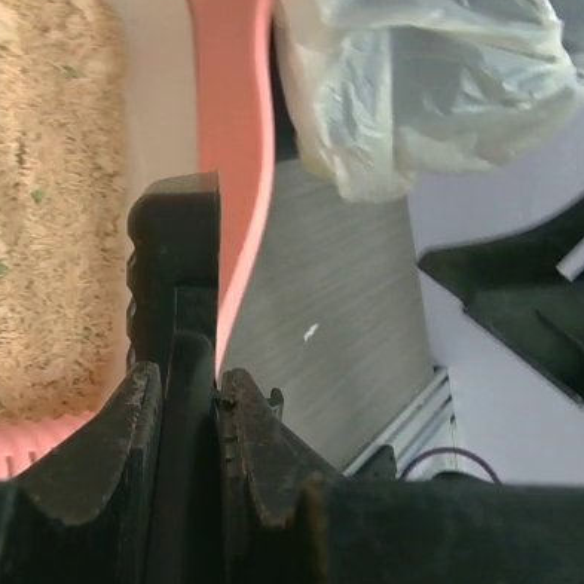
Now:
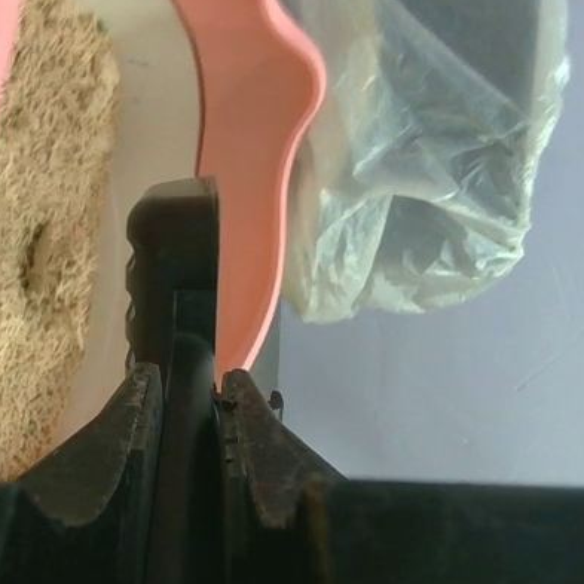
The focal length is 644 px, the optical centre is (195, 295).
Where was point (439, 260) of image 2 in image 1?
[463, 94]
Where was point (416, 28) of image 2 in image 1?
out of view
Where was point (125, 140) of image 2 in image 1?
[134, 62]
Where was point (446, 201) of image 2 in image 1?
[436, 20]
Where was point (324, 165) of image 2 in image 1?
[293, 20]
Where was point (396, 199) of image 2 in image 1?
[393, 36]
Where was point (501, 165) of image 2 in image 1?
out of view
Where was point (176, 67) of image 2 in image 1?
out of view
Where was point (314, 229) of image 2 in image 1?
[306, 92]
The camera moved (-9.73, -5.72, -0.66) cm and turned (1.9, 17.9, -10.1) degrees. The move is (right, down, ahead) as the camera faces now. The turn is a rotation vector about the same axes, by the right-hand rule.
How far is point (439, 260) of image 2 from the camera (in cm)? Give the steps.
Match in image 1: (463, 94)
Lens distortion: small
Corrected for the turn = (463, 94) rotated by (-1.9, -17.9, 10.1) degrees = (273, 161)
Parallax in x = 273 − 439 = -166 px
Pixels from centre = 273 − 195 = 78 px
Depth = (focal length × move right − pixels from centre × move ahead) / parallax = (644 × (-9.73) − 78 × (-0.66)) / (-166) = (-6266.12 − (-51.48)) / (-166) = -6214.64 / (-166) = 37.4 cm
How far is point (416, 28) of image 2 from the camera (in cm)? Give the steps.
Match in image 1: out of view, so can't triangulate
Estimated depth ≈ 33.2 cm
